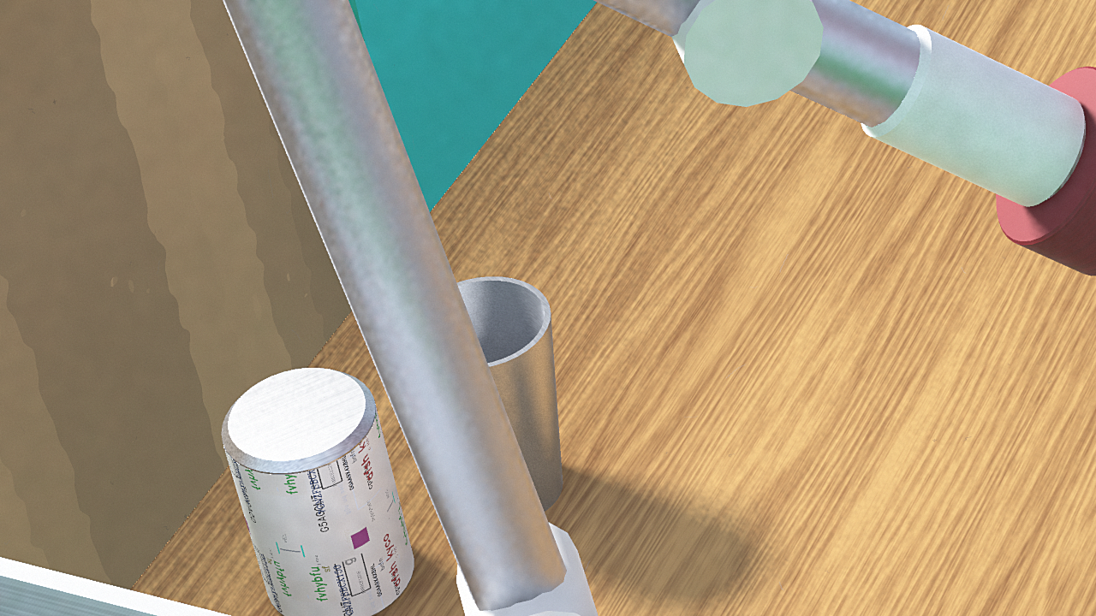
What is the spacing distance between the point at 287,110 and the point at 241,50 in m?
0.97

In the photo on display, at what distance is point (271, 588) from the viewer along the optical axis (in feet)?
4.57

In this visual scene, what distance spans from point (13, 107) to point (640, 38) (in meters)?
0.38

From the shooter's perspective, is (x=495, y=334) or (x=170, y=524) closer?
(x=495, y=334)

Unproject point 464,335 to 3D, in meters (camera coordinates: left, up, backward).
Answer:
(0.031, -0.010, -1.082)

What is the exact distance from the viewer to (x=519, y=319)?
1.42 meters

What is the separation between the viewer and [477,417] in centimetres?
110.0

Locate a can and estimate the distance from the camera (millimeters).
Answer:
[318,494], 1338 millimeters

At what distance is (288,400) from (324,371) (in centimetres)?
2.5

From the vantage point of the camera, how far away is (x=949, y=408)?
1.45 m

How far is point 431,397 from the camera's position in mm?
1086

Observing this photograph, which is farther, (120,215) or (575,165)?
(120,215)

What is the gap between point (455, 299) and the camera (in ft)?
3.52

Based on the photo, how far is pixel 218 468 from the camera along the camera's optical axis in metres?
2.03

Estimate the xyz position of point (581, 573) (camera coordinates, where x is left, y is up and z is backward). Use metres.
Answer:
(-0.014, -0.110, -1.192)

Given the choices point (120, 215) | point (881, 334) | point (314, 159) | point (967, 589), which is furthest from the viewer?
point (120, 215)

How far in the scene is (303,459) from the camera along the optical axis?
1328 mm

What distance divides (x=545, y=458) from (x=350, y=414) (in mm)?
118
